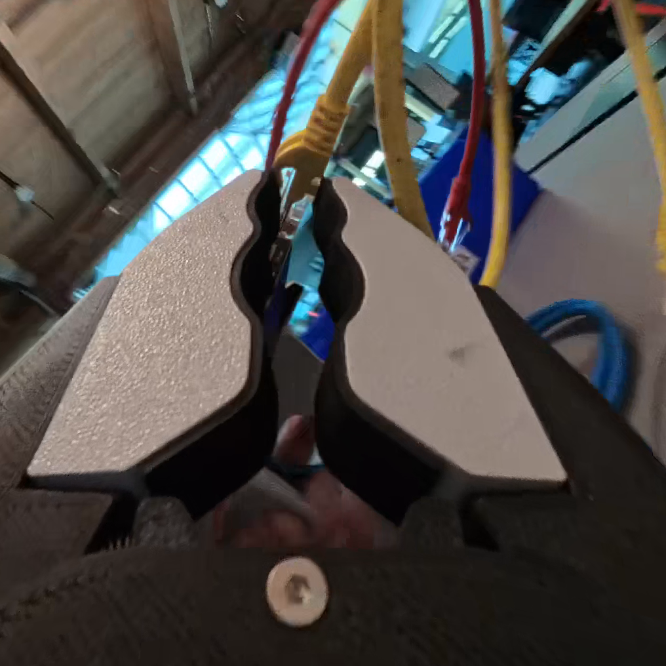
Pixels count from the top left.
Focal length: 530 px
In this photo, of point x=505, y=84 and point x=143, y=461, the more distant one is point x=505, y=84.
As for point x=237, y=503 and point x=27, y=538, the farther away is point x=237, y=503.
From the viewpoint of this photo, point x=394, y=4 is 10 cm away.
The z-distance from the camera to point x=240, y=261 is 10 cm.
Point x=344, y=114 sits 12 cm from the camera.
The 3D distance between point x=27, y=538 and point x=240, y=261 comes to 5 cm.
